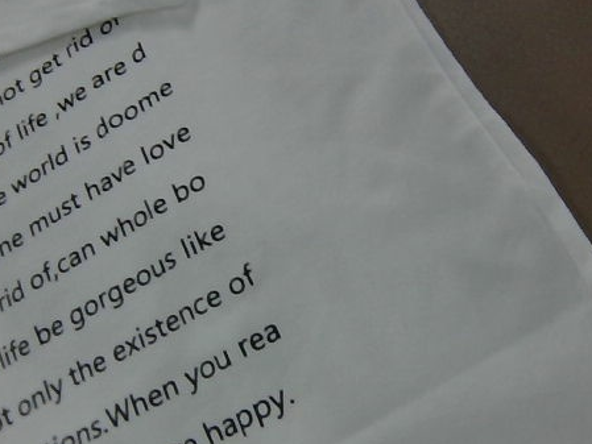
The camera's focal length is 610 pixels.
Query: What depth would a depth sensor at the camera report for the spot at (375, 262)? In cm, please. A rough figure will do. Tell me briefly.
Result: Roughly 22 cm from the viewpoint.
Query: Measure how far the spot at (381, 194) and the spot at (561, 3) are from each other. In cm, please. A rough figure will do. Tell me briefly.
Result: Around 9 cm.
Query: i need the depth for the spot at (381, 194)
In cm, please. A rough figure will do. Answer in a sentence.
Result: The spot at (381, 194) sits about 22 cm away.
Query: Given 40 cm, is the spot at (318, 286) nearer the camera than that? Answer yes or no.
Result: Yes.
Query: how about the spot at (135, 381), is it farther than 20 cm from the camera
Answer yes or no.
Result: Yes.
